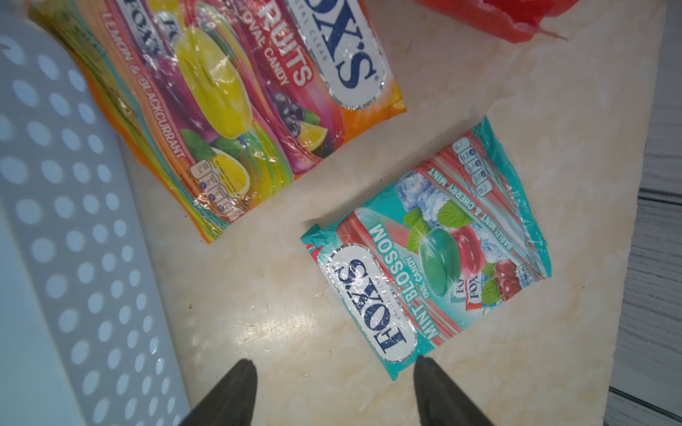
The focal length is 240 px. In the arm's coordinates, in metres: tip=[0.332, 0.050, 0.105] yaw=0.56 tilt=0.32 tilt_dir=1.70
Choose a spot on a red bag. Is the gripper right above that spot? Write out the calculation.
Red bag: at (510, 20)
Going straight down, the gripper lands at: (321, 274)
Offset right in the picture ≈ 0.099 m
Offset up in the picture ≈ 0.146 m
Picture right, in the arm's axes = (cos(yaw), sin(yaw)) = (cos(0.56), sin(0.56)) = (0.847, 0.531)
Picture up, in the arm's axes = (-sin(yaw), cos(yaw)) = (-0.531, 0.847)
Move = offset right × picture right + offset up × picture up = 0.099 × (0.847, 0.531) + 0.146 × (-0.531, 0.847) = (0.006, 0.176) m
Goal = tip + move = (0.332, 0.050) + (0.006, 0.176) = (0.338, 0.226) m
Distance to move = √(0.006² + 0.176²) = 0.176 m
Lined up (within 0.02 m)? 0.176 ≥ 0.02, so no
